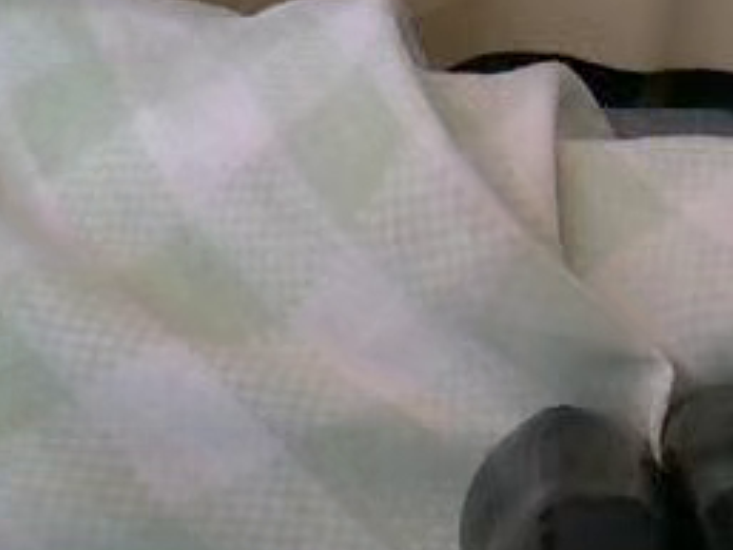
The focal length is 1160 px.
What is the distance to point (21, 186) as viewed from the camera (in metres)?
0.122

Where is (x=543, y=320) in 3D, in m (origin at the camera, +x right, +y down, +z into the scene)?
(0.015, 0.004, 0.100)

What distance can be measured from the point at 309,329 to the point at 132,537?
0.024 m

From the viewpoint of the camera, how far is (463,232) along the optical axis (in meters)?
0.104

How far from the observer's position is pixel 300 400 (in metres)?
0.105

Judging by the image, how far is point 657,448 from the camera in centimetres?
8.8

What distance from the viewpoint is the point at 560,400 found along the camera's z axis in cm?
9.9

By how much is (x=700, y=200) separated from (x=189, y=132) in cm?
5.0

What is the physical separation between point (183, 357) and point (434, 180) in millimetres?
28

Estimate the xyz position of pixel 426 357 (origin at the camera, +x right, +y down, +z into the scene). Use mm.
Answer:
(5, 7, 103)

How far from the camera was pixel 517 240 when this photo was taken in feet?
0.336

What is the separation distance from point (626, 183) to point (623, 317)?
1.5 cm

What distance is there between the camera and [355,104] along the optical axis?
0.373 feet

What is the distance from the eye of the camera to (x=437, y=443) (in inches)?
3.95

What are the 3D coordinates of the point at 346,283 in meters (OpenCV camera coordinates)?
(-0.002, 0.001, 0.107)

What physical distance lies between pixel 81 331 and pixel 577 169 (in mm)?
48

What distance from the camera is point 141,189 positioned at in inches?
4.63
